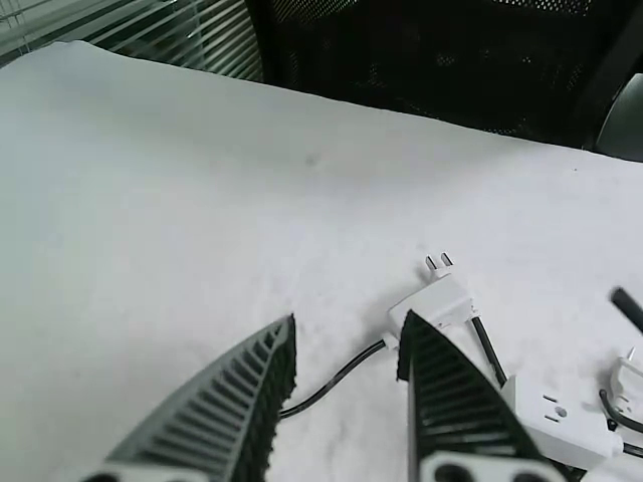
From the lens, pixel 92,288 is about 0.252 metres away.
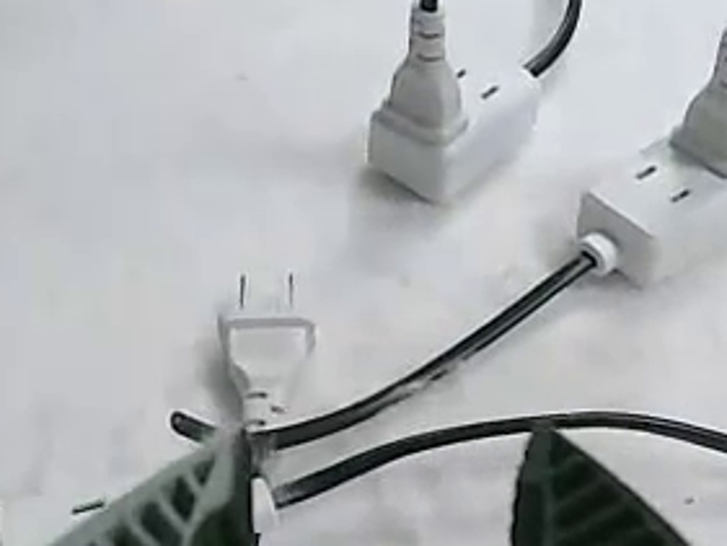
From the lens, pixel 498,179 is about 0.293 metres away.
